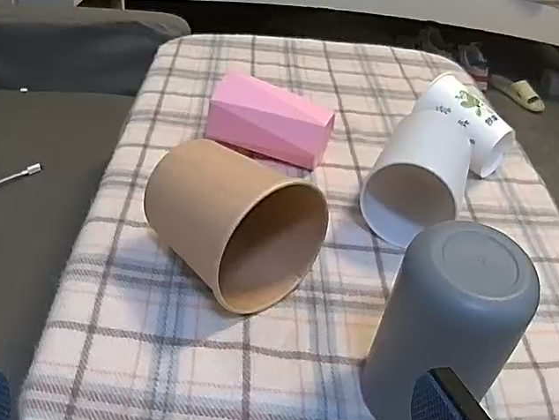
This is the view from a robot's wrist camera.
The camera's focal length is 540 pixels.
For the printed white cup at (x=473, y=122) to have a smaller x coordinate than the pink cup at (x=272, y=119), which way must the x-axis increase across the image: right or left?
left
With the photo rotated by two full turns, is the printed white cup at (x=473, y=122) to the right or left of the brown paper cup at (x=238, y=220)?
right
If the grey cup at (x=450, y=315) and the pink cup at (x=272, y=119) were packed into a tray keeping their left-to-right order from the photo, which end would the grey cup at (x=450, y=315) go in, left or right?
right
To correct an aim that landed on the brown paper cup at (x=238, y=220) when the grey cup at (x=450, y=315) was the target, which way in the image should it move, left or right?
right
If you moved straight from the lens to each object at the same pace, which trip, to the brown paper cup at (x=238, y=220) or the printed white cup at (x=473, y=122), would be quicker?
the brown paper cup
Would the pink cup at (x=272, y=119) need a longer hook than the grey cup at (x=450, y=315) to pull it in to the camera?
yes
